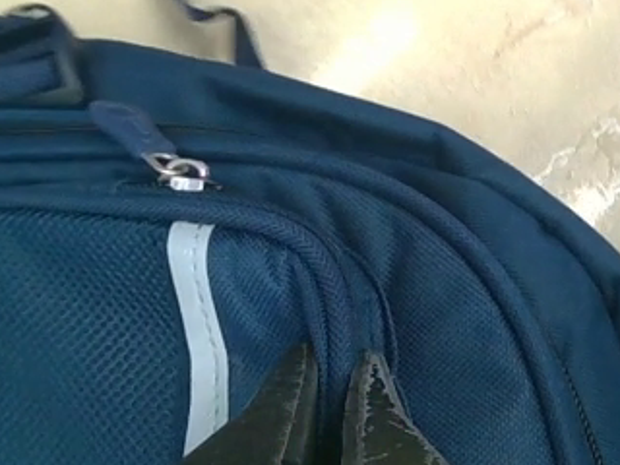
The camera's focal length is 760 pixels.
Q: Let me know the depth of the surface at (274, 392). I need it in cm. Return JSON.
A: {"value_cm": 11.6}
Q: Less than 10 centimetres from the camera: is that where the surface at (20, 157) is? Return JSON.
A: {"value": false}
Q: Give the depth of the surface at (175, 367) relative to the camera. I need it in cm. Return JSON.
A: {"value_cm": 17.1}
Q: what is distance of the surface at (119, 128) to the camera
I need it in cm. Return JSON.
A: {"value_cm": 20.1}
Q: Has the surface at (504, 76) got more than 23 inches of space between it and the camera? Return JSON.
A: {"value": false}
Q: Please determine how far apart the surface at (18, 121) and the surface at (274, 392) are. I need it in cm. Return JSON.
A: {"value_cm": 13.6}
